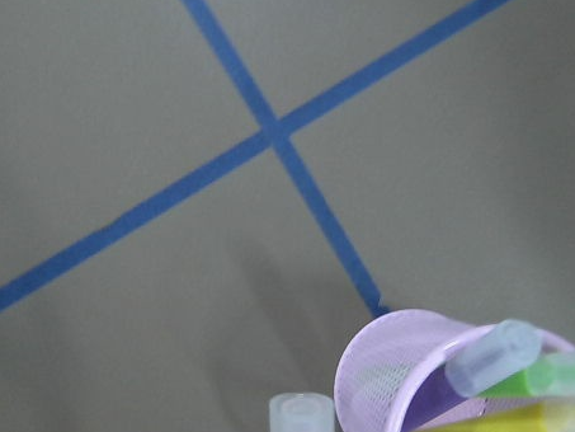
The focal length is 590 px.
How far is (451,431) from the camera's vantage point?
249mm

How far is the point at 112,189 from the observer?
293 mm

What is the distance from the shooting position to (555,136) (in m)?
0.330

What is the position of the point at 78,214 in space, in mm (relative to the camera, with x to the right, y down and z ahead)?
(-104, -1, 290)

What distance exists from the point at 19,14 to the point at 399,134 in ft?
0.661

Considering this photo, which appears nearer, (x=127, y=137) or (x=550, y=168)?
(x=127, y=137)

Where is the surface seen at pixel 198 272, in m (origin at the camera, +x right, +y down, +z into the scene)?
(-0.045, 0.029, 0.297)

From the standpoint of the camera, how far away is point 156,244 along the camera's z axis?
295mm

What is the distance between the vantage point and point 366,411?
0.250 m

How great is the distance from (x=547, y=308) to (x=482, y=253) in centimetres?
4.7

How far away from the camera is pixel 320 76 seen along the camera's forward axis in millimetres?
312

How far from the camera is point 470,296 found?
31.8cm

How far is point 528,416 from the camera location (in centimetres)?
23.1

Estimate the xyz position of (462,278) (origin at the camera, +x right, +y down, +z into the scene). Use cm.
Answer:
(9.3, 3.4, 31.8)

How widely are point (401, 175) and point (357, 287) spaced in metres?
0.064

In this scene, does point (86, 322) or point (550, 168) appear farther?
point (550, 168)

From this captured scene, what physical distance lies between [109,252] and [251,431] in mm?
116

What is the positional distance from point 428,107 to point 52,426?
253 mm

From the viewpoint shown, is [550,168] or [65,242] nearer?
[65,242]

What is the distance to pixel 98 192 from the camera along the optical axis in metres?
0.292

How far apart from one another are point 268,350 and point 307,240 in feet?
0.196
